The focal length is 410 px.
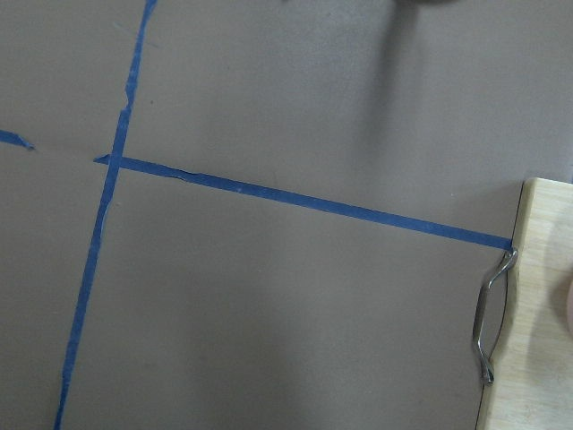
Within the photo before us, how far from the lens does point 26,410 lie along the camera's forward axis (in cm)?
36.5

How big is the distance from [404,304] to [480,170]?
0.134m

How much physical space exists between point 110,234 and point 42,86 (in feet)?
0.478

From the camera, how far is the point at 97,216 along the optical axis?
1.202 ft

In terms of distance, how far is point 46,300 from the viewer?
0.366 meters

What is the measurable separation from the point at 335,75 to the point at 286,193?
0.112m

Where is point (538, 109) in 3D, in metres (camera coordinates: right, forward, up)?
(0.220, 0.362, 0.091)

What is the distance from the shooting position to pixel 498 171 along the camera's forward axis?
1.186 feet

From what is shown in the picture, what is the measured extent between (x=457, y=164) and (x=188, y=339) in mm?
282

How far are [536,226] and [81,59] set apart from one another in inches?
16.53

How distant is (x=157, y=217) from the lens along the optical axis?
36.6cm

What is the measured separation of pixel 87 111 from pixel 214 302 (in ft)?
0.667

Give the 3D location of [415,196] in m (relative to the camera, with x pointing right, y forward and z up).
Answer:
(0.112, 0.362, 0.015)

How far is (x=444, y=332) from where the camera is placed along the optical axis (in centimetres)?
36.1

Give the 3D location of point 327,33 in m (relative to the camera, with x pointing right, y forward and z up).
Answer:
(0.035, 0.365, 0.159)

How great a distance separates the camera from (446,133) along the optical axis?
362 mm

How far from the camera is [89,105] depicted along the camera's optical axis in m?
0.367

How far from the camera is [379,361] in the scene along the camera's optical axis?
0.362 metres
